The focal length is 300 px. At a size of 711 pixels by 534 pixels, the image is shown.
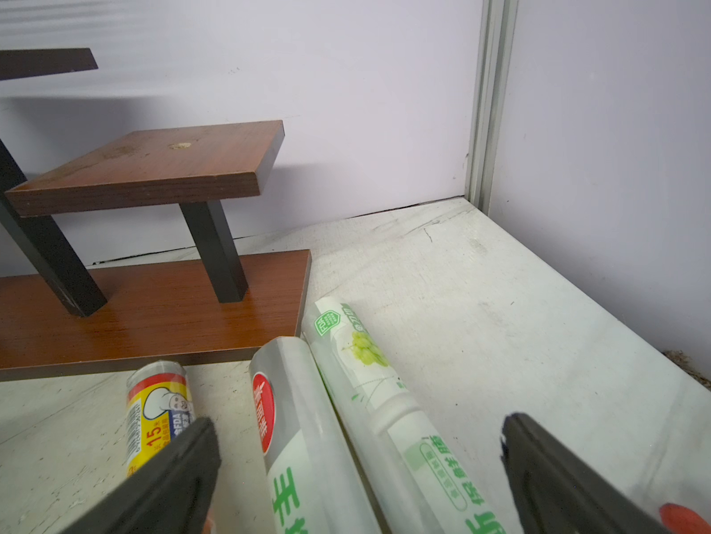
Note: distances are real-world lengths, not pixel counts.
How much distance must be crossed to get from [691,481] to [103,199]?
1.302 ft

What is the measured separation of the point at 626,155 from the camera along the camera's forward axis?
0.903ft

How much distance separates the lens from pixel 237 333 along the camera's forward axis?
0.29 meters

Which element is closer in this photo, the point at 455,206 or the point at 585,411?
the point at 585,411

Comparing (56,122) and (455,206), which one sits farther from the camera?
(455,206)

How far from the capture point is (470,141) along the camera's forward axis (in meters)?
0.49

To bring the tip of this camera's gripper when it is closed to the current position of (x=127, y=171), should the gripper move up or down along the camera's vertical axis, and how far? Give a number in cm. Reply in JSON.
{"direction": "up", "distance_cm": 11.0}

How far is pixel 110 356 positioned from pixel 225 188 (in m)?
0.20

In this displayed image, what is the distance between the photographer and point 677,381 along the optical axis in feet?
0.74

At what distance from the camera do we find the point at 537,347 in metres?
0.26

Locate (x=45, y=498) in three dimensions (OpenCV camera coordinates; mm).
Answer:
(-203, 142, 201)

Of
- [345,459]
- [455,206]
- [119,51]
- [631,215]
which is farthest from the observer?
[455,206]

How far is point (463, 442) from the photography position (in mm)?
206

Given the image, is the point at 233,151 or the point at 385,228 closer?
the point at 233,151

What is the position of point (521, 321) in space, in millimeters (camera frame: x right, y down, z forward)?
(161, 49, 288)

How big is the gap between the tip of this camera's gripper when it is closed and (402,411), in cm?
9.1

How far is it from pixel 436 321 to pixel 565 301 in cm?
13.6

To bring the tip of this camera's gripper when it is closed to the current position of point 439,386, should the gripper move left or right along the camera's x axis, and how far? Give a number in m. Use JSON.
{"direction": "right", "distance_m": 0.067}

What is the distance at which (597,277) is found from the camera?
317 mm

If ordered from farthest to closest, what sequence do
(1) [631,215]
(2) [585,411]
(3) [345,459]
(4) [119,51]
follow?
(4) [119,51], (1) [631,215], (2) [585,411], (3) [345,459]

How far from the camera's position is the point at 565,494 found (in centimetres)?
6.8

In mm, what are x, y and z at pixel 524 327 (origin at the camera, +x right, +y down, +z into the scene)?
(160, 53, 282)

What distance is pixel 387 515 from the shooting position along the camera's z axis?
0.494ft

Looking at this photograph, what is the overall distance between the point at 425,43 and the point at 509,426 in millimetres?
465

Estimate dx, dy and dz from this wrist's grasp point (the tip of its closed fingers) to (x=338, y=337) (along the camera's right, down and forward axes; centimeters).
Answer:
(-1.4, 0.1, 13.1)

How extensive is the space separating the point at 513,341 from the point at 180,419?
272mm

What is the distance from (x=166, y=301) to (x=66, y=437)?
0.14m
